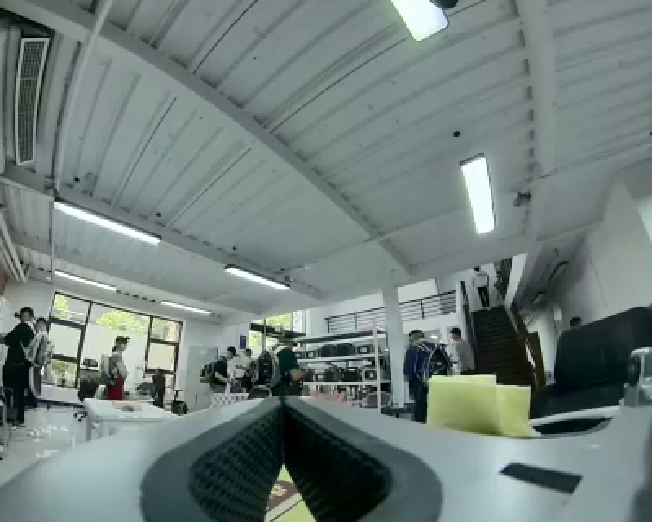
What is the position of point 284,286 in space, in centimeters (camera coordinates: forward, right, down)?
(373.5, -63.8, 39.1)

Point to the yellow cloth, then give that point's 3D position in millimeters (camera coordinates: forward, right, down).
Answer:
(486, 406), at (119, 96, 81)

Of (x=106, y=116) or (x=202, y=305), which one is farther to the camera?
(x=202, y=305)

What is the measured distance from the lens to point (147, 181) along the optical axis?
1939 mm

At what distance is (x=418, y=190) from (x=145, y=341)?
5569mm

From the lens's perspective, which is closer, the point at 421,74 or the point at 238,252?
the point at 421,74

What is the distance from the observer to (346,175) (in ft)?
7.367

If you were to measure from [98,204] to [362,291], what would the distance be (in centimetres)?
427.1

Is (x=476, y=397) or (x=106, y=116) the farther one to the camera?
(x=106, y=116)

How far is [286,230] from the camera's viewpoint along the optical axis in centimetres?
297.8

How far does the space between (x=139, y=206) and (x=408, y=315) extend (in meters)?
7.731

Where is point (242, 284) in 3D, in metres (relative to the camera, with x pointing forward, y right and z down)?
(4.306, -1.538, 0.431)

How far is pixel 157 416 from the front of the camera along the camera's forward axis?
123.2 centimetres

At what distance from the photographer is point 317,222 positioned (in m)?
2.867

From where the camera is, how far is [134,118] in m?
1.364

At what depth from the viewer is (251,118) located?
5.203 ft

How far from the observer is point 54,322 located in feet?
9.683

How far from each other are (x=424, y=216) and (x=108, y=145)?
130.46 inches
